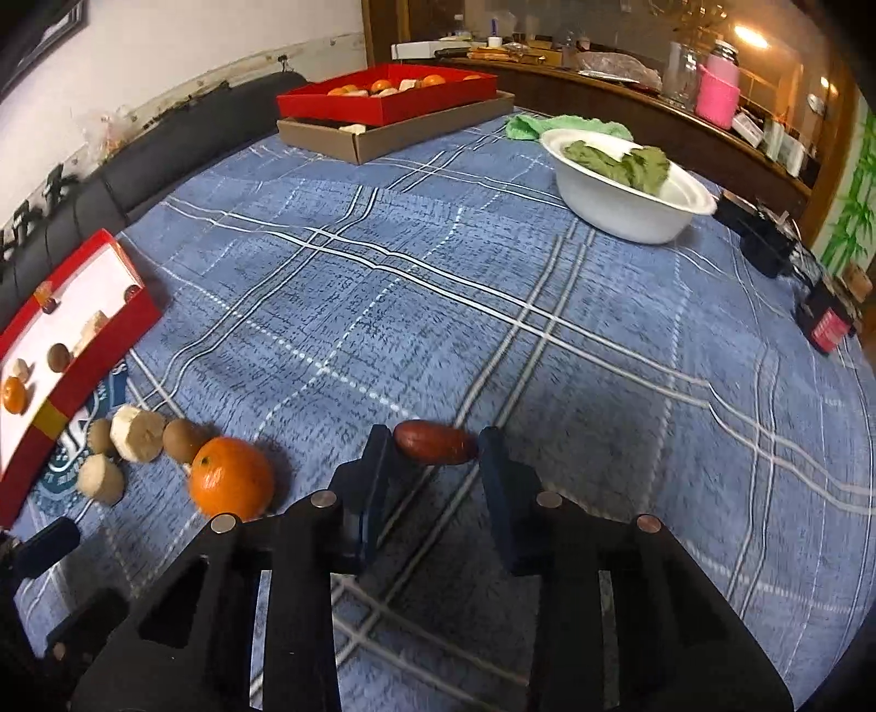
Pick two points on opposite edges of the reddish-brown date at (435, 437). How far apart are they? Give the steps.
Real size ≈ 1.6 cm
Edge pixels: (434, 465), (436, 421)
Apparent size = sqrt((436 - 434)^2 + (465 - 421)^2) = 44 px
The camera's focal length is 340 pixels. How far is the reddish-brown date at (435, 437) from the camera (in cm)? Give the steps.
Depth = focal length * real size / apparent size = 340 * 1.6 / 44 = 12.4 cm
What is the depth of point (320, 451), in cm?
12.9
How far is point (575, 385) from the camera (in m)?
0.144
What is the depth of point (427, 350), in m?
0.158
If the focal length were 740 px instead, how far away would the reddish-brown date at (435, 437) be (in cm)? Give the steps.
Depth = focal length * real size / apparent size = 740 * 1.6 / 44 = 26.9 cm
